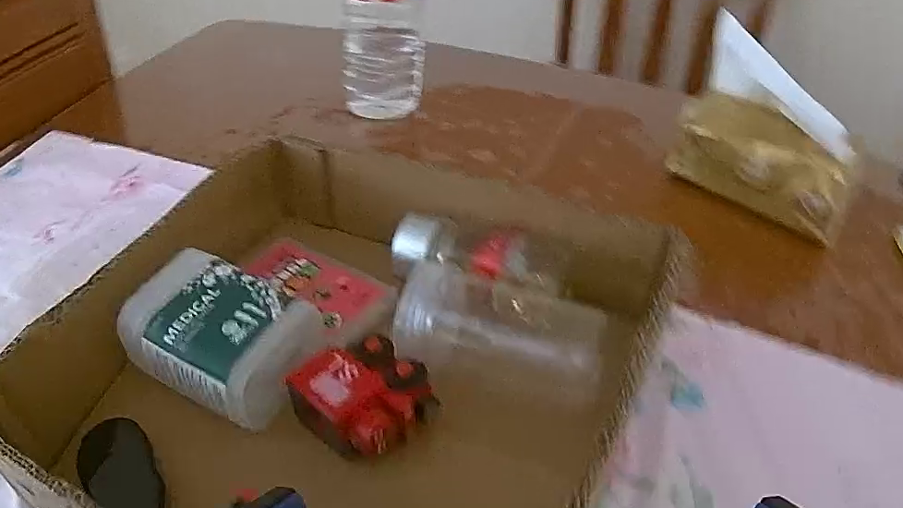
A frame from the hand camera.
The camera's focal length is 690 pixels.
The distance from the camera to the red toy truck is 28cm.
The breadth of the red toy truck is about 6cm.
